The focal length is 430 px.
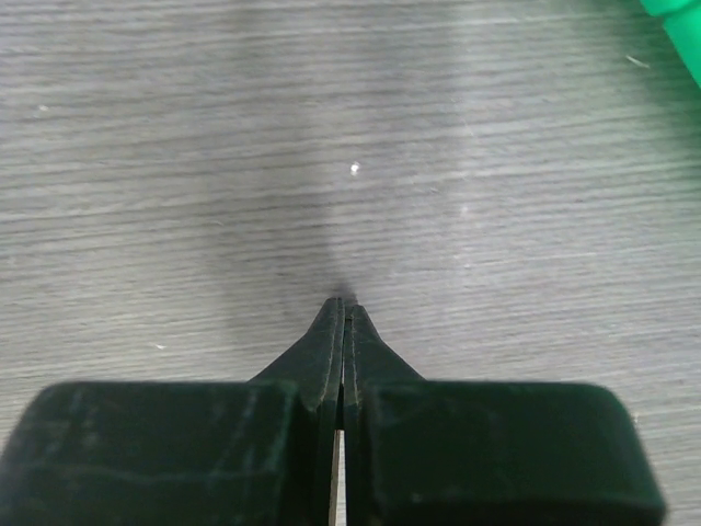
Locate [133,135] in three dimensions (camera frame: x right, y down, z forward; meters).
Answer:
(-0.066, -0.038, 0.128)

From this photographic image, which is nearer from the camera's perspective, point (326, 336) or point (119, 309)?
point (326, 336)

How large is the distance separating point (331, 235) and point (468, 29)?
7.5 centimetres

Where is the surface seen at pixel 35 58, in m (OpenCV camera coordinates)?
(-0.089, -0.057, 0.119)

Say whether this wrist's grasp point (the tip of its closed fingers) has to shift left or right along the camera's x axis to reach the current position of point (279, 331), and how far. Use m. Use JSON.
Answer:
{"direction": "left", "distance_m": 0.023}

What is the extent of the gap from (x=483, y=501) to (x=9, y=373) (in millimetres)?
176

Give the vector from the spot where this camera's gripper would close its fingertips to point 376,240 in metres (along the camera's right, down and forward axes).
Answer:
(0.011, -0.025, -0.004)

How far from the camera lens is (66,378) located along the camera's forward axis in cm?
15.0

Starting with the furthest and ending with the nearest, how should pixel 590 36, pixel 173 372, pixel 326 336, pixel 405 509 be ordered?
pixel 173 372, pixel 590 36, pixel 326 336, pixel 405 509

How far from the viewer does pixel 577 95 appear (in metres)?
0.136

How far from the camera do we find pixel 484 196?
0.472 ft

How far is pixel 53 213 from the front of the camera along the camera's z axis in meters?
0.133

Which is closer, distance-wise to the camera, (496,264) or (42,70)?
(42,70)

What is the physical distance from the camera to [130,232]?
0.449 feet

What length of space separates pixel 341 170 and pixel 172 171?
5.2cm

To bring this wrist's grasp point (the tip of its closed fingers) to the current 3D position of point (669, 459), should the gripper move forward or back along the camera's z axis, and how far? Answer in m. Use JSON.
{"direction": "forward", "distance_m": 0.039}

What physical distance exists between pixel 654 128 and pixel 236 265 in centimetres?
14.7

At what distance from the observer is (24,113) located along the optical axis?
4.86 inches

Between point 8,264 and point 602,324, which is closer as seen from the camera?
point 8,264

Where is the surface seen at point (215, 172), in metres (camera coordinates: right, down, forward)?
(-0.043, -0.028, 0.133)

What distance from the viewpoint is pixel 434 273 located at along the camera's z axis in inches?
5.93

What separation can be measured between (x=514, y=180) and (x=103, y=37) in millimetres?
131

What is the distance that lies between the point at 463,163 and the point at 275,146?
0.061 meters

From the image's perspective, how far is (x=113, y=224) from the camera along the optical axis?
13.5 cm

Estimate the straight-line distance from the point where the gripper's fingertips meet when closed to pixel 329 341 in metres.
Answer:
0.042

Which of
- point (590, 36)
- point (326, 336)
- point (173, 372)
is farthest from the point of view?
point (173, 372)

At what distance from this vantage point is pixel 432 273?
151 mm
